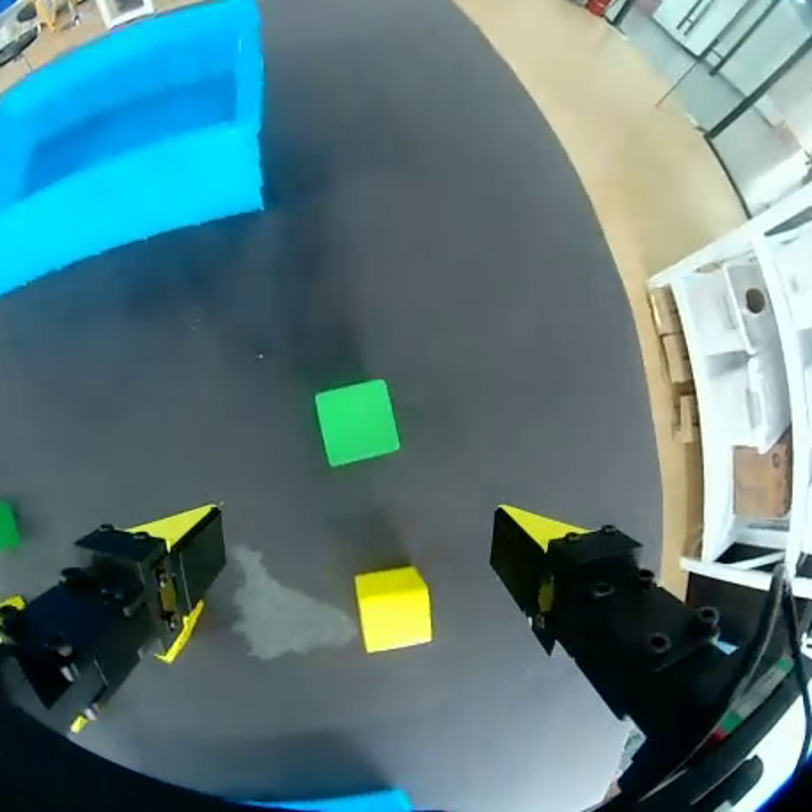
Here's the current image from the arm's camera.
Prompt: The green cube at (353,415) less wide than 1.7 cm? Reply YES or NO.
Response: NO.

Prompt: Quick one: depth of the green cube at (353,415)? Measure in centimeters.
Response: Roughly 15 cm.

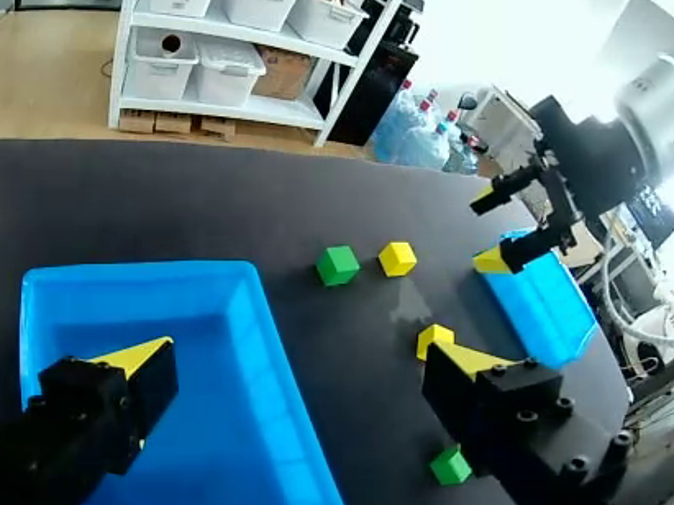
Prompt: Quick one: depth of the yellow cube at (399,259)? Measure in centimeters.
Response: Roughly 39 cm.

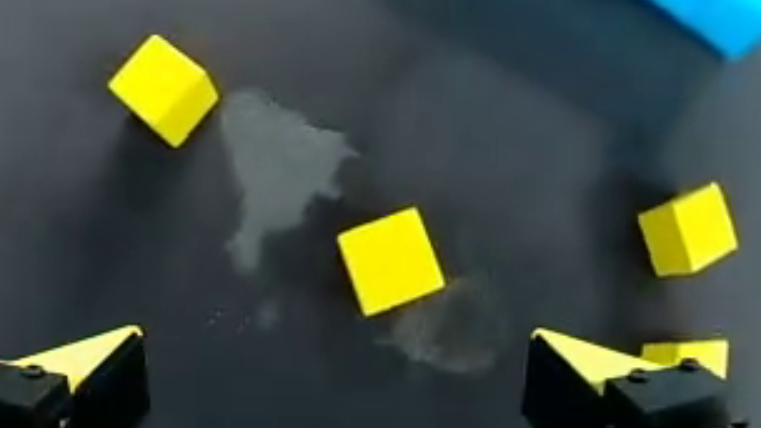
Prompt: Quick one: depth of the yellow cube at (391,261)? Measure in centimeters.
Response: Roughly 18 cm.

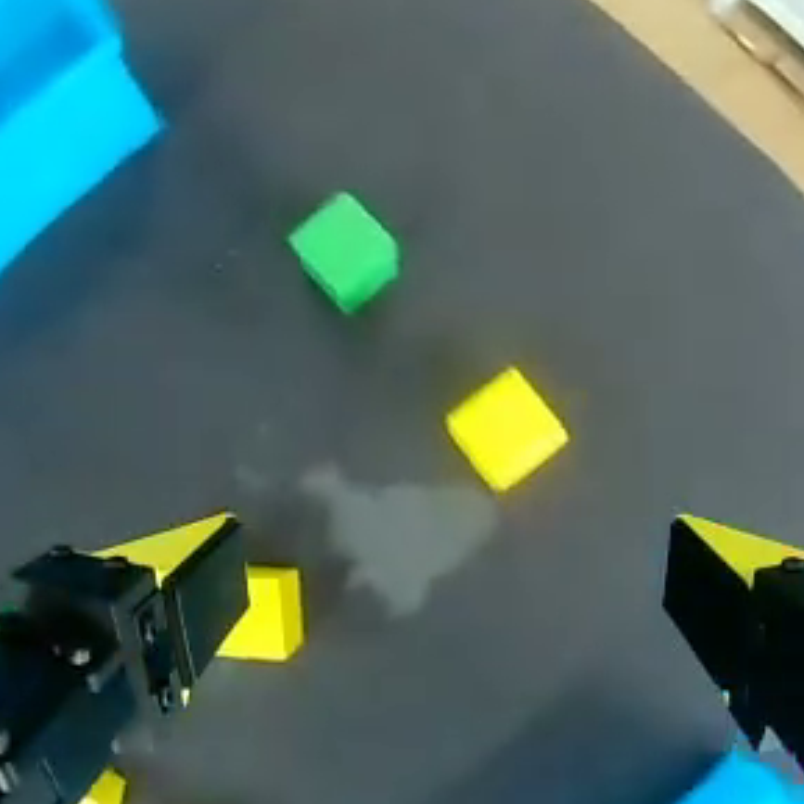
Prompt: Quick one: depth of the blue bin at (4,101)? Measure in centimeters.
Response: Roughly 26 cm.

